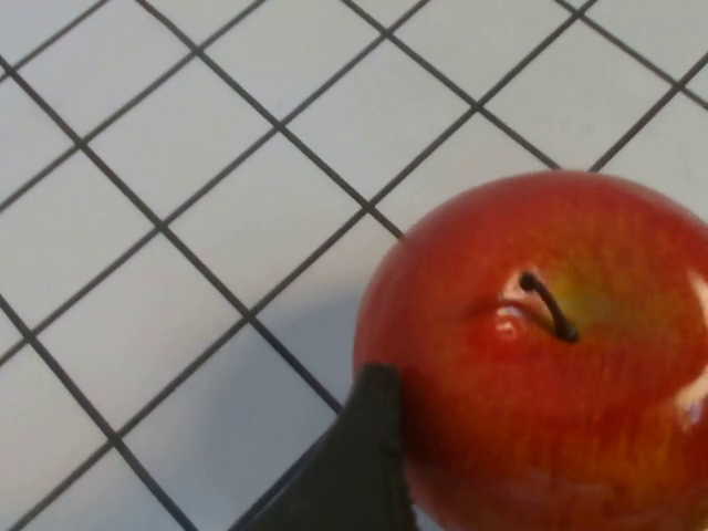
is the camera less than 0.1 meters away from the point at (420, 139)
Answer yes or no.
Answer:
No
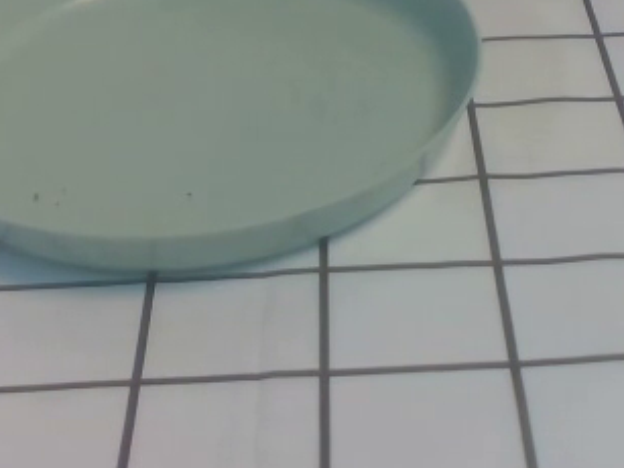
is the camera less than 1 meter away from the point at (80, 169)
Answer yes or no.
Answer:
Yes
